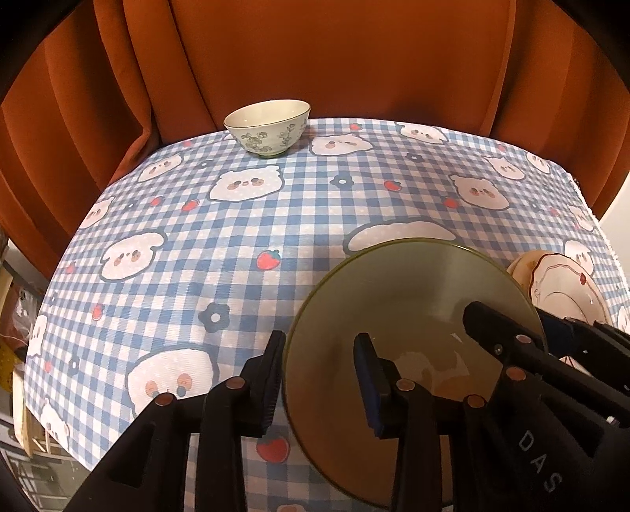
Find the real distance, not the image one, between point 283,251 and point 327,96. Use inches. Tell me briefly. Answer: The distance is about 13.8 in.
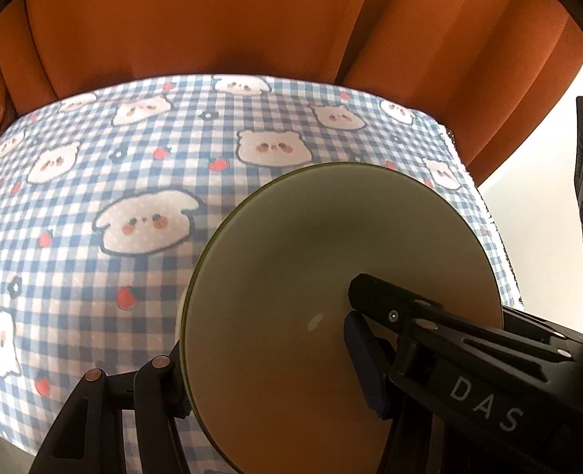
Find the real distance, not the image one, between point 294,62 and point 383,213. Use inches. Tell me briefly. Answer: The distance is about 17.4 in.
